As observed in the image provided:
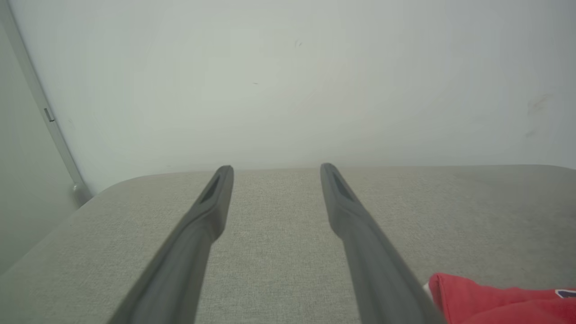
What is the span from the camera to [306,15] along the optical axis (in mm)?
505

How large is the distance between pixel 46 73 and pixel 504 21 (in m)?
1.171

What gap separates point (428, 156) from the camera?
2.249ft

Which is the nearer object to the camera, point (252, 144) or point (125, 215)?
point (125, 215)

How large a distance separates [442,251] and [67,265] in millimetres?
464

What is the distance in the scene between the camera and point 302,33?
1.708ft

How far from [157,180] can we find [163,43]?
0.324 meters

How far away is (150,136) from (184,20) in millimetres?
323

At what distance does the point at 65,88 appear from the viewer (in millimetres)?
550

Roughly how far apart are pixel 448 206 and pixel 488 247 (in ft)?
0.271

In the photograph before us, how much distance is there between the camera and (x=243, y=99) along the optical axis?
0.582m

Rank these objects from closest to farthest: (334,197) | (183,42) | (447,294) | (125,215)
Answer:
1. (334,197)
2. (447,294)
3. (125,215)
4. (183,42)

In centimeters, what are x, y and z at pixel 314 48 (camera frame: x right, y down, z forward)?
(6.5, -25.9, 53.5)

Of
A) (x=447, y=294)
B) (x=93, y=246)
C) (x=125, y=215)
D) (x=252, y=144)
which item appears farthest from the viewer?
(x=252, y=144)

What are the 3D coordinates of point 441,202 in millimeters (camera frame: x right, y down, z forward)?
(249, 78, 354)

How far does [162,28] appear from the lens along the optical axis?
503 mm

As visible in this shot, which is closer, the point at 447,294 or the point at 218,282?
the point at 447,294

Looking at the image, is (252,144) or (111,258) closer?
(111,258)

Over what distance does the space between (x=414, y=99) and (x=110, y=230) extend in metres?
0.723

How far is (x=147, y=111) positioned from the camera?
587mm

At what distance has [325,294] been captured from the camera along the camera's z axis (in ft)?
0.728

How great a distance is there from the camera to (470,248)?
0.878ft

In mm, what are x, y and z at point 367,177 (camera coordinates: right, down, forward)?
(159, 44, 439)
